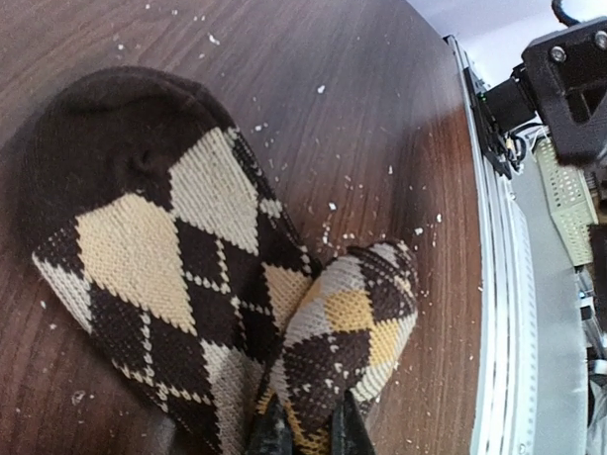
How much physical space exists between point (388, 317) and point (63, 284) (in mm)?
88

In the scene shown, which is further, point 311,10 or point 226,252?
point 311,10

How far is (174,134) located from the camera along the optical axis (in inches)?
3.93

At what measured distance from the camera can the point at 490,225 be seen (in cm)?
27.7

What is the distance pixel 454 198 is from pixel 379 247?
0.169 m

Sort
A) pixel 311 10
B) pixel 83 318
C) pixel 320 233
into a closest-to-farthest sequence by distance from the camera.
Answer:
pixel 83 318 → pixel 320 233 → pixel 311 10

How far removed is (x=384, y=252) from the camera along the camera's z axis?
0.104m

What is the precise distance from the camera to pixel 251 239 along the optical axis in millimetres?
111

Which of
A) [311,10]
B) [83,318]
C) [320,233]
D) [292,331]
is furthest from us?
[311,10]

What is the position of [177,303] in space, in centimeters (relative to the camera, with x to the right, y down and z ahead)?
(-3.5, 2.1, 8.8)

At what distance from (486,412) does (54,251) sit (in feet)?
0.850

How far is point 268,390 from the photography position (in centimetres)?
8.1

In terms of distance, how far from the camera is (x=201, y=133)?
0.340 feet

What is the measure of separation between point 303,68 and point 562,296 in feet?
1.682

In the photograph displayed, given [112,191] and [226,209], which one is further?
[226,209]

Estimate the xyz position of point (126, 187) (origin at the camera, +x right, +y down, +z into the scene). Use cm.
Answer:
(-5.2, -1.2, 8.7)

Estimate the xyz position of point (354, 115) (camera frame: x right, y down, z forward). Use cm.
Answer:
(3.1, -6.9, 19.4)

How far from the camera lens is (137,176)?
9.1 cm

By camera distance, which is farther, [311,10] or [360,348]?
[311,10]

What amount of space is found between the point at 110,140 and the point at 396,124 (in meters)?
0.190

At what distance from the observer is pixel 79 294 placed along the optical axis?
69 mm

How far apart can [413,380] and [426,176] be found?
13.9 centimetres

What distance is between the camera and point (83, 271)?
0.070 m
